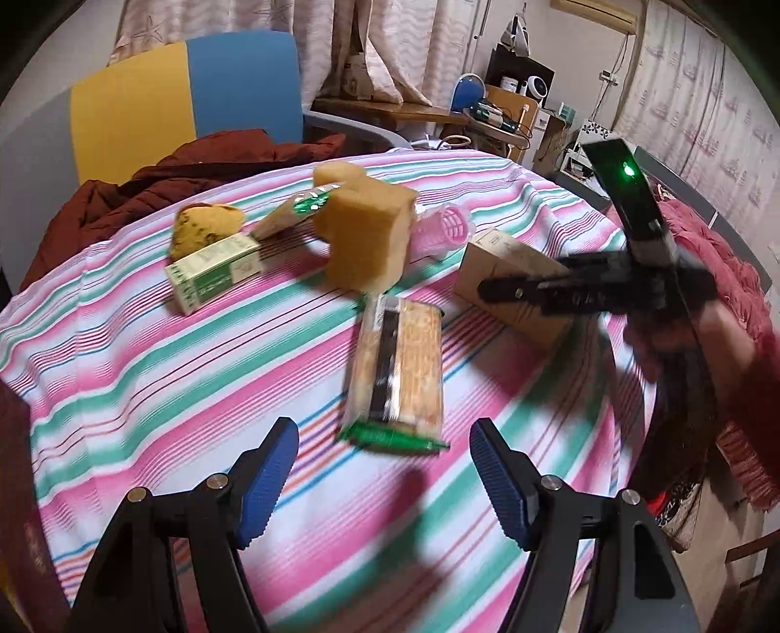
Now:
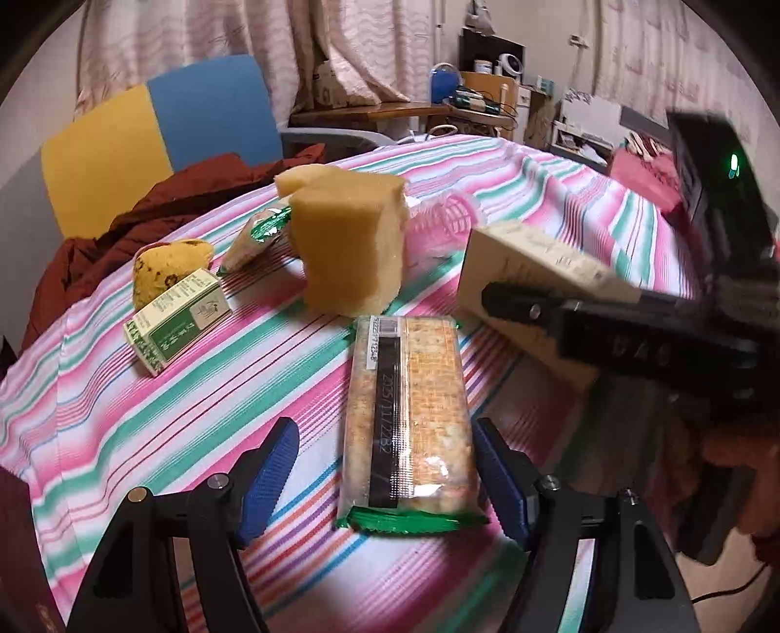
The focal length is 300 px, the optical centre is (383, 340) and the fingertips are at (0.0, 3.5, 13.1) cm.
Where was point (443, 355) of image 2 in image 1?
[429, 329]
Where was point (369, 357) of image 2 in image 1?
[376, 322]
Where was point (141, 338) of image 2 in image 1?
[186, 281]
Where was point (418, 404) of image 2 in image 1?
[407, 360]
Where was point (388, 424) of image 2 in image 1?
[386, 369]
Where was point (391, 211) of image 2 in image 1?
[404, 216]
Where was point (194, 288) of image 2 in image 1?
[236, 248]
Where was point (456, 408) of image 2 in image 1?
[434, 365]
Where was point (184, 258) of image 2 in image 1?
[223, 220]
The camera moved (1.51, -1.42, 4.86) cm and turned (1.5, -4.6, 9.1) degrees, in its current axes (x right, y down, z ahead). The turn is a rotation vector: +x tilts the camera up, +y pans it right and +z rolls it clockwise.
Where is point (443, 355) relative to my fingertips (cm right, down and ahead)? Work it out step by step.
Same point in image 1: (429, 329)
Lens distortion: small
Without the rotation = (429, 329) rotated by (-1.5, 4.6, -9.1) degrees = (452, 328)
Parallax in y = 328 - 355 = -27 px
Pixels from centre = 328 - 340 = -12 px
Depth = (focal length × move down - pixels from centre × move ahead) / parallax = (300 × (-1.42) - (-12) × 4.86) / (-27) = (-426 - (-58.32)) / (-27) = -367.68 / (-27) = 13.6 cm
Right of the camera = (x - centre x) × depth / focal length = (443 - 383) × 13.6 / 300 = 2.7 cm
Down from the camera = (y - centre y) × depth / focal length = (355 - 340) × 13.6 / 300 = 0.7 cm
From the fingertips = (right, down, depth) - fingertips = (2.7, 0.7, 13.6) - (0.0, 3.5, 13.1) = (2.7, -2.8, 0.5) cm
Between the fingers? no
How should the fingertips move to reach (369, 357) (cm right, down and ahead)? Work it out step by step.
Same point in image 1: (376, 322)
Lens distortion: small
Without the rotation = (376, 322) rotated by (-1.5, 4.6, -9.1) degrees = (398, 329)
Parallax in x = 398 - 369 = 29 px
Pixels from centre = 398 - 383 = 15 px
Depth = (focal length × move right - pixels from centre × move ahead) / parallax = (300 × 1.51 - 15 × 4.86) / 29 = (453 - 72.9) / 29 = 380.1 / 29 = 13.1 cm
Right of the camera = (x - centre x) × depth / focal length = (369 - 383) × 13.1 / 300 = -0.6 cm
Down from the camera = (y - centre y) × depth / focal length = (357 - 340) × 13.1 / 300 = 0.7 cm
From the fingertips = (right, down, depth) - fingertips = (-0.6, 0.7, 13.1) - (0.0, 3.5, 13.1) = (-0.6, -2.8, 0.0) cm
Between the fingers? no
